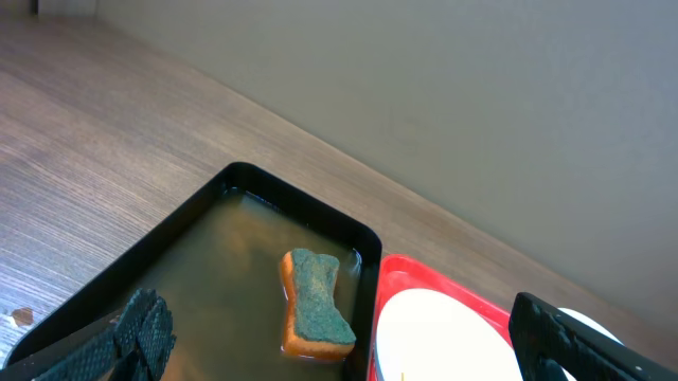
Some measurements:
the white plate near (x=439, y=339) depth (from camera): 35.5 cm.
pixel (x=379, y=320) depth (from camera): 32.7 cm.
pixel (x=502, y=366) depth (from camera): 35.9 cm.
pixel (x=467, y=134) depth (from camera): 56.9 cm.
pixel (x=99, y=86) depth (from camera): 43.0 cm.
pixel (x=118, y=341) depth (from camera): 7.5 cm.
